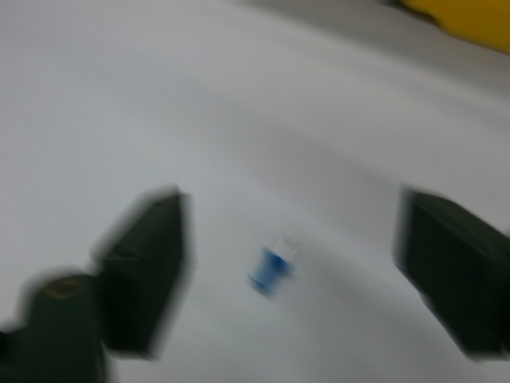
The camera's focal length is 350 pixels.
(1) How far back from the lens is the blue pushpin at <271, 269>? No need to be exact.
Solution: 13 cm
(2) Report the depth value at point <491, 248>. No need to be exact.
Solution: 7 cm
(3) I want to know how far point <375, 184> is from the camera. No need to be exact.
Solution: 15 cm
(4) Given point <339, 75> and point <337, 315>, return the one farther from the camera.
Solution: point <339, 75>
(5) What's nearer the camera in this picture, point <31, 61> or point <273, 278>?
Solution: point <273, 278>
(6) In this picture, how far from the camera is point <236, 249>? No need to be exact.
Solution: 14 cm
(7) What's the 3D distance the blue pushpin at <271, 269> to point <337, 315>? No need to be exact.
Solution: 3 cm
